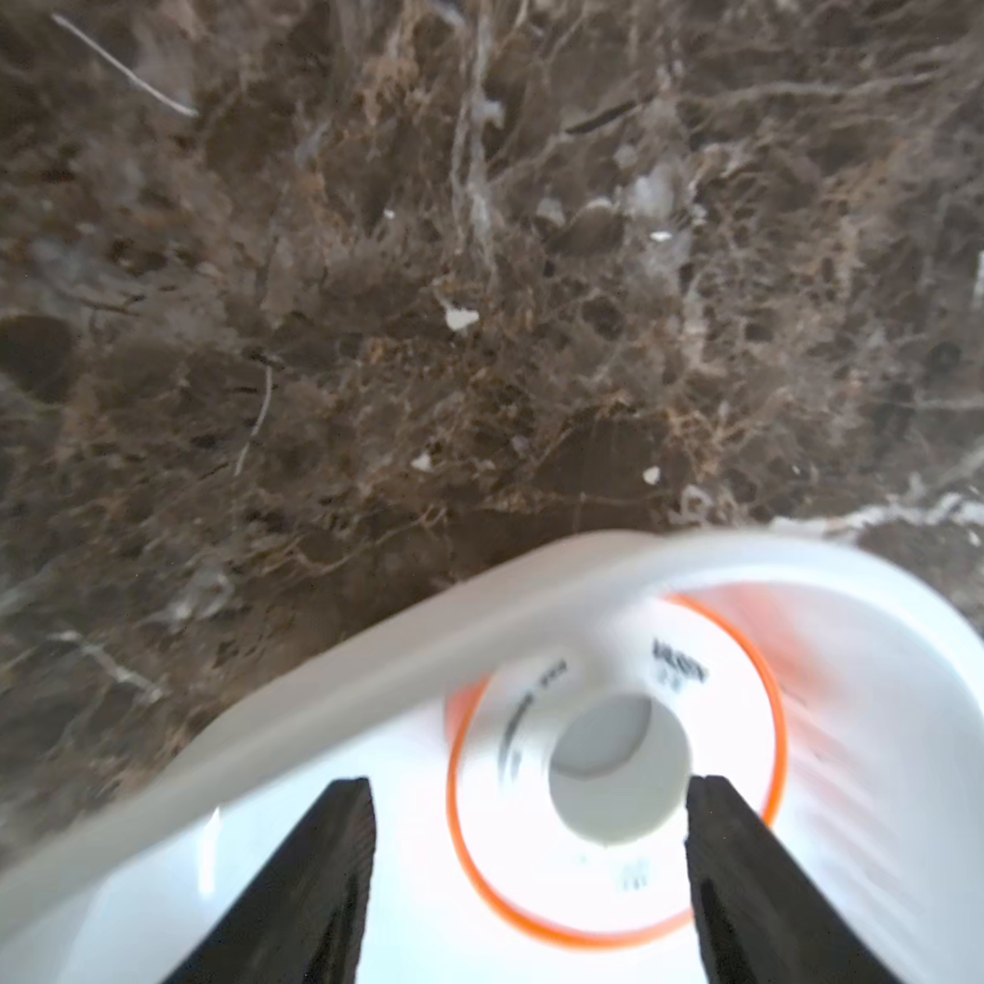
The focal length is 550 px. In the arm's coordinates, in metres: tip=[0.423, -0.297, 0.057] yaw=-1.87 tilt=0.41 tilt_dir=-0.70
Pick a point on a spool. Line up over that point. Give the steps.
Spool: at (584, 735)
Going straight down, the gripper lands at: (515, 759)
Offset right in the picture ≈ 0.016 m
Offset up in the picture ≈ -0.001 m
Picture right, in the arm's axes = (cos(yaw), sin(yaw)) = (cos(-1.87), sin(-1.87)) = (-0.295, -0.956)
Picture up, in the arm's axes = (-sin(yaw), cos(yaw)) = (0.956, -0.295)
Move = offset right × picture right + offset up × picture up = 0.016 × (-0.295, -0.956) + (-0.001) × (0.956, -0.295) = (-0.006, -0.015) m
Target = tip + move = (0.423, -0.297) + (-0.006, -0.015) = (0.417, -0.312) m
Length of the move = √((-0.006)² + (-0.015)²) = 0.016 m
Lined up before the move (within 0.02 m)? 0.016 < 0.02, so yes
